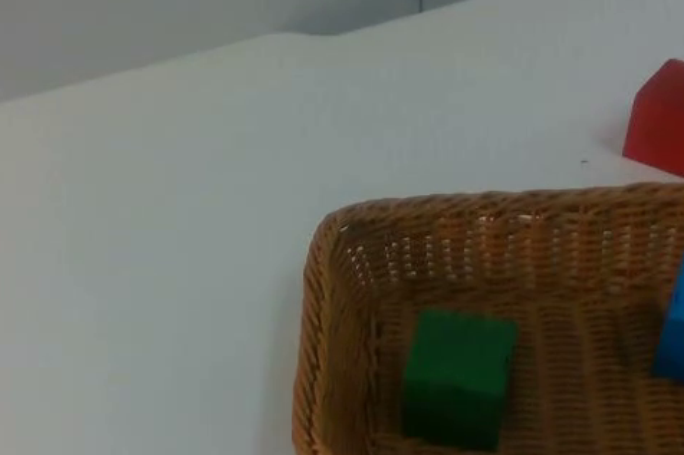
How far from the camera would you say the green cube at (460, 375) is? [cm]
About 42.0cm from the camera.

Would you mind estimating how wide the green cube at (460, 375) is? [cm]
Probably around 5.0cm.

